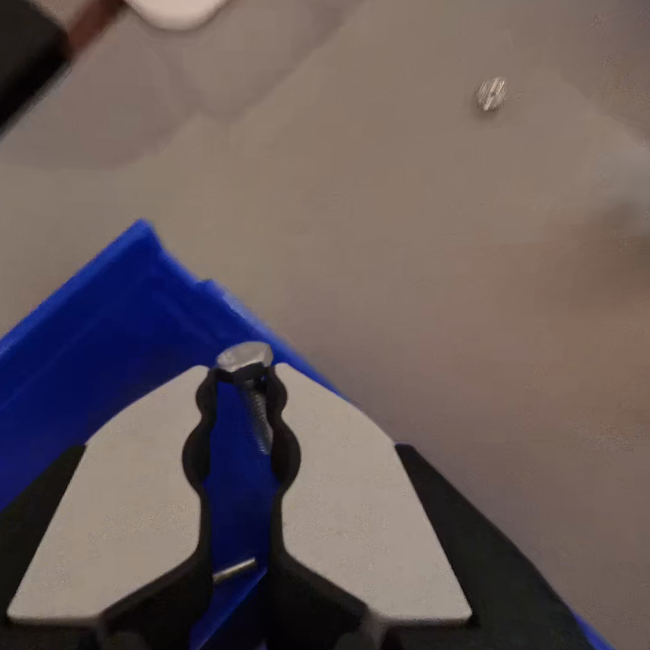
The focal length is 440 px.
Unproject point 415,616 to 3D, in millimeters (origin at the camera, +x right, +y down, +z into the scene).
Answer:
(13, 41, 59)

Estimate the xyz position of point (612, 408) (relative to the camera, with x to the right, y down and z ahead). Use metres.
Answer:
(0.168, 0.055, 0.297)

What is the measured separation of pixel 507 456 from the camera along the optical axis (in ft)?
0.899

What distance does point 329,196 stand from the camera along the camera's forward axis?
0.305 m

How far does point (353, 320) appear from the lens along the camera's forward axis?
0.282 m

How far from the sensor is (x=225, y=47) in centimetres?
32.3

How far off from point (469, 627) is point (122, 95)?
1.114 feet

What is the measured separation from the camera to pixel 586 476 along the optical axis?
0.280 meters

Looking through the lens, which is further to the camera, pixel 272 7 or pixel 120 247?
pixel 272 7

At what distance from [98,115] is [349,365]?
225 mm

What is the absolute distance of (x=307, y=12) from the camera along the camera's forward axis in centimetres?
34.3

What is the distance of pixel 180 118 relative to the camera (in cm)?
30.1

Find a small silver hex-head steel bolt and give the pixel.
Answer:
(247, 390)

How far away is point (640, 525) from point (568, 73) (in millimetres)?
295

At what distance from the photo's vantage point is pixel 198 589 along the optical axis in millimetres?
63

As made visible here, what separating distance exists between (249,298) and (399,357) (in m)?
0.097
